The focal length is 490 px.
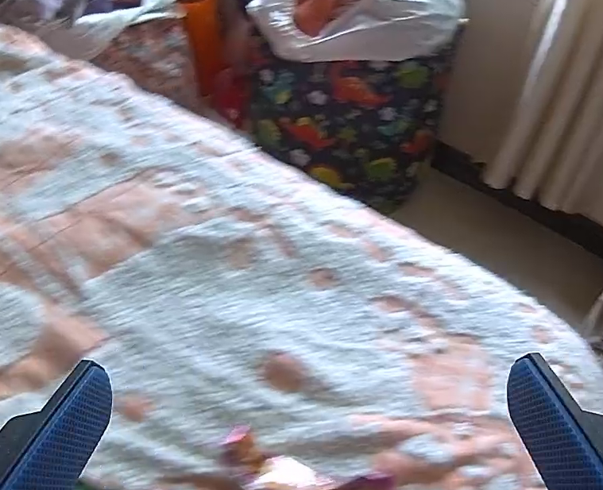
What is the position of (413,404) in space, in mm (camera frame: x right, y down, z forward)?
(60, 85, 247)

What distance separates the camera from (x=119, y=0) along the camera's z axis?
1106mm

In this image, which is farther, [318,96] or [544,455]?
[318,96]

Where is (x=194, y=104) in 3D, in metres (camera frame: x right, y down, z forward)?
(-0.328, -0.428, 1.429)

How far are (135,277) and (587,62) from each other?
1188 mm

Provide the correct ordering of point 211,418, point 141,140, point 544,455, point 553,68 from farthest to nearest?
point 553,68
point 141,140
point 211,418
point 544,455

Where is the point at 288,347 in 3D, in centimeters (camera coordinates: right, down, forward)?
(-0.7, 5.4, 25.4)

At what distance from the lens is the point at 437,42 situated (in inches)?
38.94

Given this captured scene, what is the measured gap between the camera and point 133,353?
0.751ft

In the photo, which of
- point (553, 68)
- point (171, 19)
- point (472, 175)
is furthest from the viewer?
point (472, 175)

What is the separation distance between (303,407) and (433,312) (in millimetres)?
121

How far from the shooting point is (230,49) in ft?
5.072

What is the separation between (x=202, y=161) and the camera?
1.174 feet

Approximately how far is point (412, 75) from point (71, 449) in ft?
3.491

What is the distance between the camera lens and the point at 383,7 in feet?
3.085

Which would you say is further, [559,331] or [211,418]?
[559,331]

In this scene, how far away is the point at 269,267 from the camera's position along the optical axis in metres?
0.303

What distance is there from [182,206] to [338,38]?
31.10 inches

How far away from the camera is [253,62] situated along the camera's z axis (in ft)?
3.933

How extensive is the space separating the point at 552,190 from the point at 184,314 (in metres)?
1.255

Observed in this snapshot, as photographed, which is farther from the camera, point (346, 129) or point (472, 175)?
point (472, 175)

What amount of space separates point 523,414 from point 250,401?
150 mm

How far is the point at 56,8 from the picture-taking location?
1.018 metres
